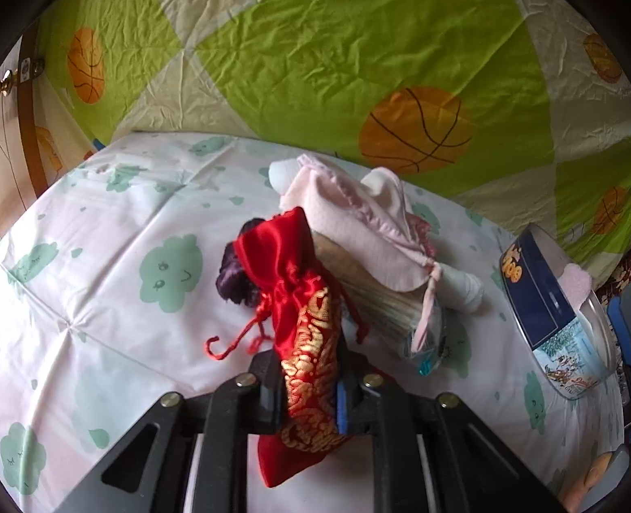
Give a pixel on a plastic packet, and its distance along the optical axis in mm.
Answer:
(427,351), 120 mm

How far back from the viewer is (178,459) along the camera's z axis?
0.045 meters

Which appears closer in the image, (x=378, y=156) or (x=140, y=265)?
(x=140, y=265)

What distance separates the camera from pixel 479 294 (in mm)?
172

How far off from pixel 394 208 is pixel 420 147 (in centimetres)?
19.0

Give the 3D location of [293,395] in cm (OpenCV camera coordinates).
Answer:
(-0.7, 4.7, 7.5)

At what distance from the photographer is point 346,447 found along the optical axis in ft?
0.321

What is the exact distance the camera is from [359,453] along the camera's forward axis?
0.315 ft

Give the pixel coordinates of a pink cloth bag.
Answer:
(350,225)

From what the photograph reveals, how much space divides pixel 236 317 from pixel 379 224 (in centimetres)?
10.4

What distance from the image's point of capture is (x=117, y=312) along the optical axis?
0.113 metres

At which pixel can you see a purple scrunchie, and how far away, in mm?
[236,278], 128 mm

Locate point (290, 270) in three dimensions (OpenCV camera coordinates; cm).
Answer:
(-1.0, 0.6, 10.0)

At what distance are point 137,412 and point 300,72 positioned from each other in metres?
0.335

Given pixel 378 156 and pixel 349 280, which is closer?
pixel 349 280

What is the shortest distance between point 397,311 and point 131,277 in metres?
0.168

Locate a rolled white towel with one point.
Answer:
[463,288]

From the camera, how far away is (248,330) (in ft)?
0.431

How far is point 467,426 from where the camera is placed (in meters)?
0.051

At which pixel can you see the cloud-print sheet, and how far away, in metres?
[114, 318], 0.110 metres

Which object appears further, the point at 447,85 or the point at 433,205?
the point at 433,205

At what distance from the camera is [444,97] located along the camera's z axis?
8.84 inches
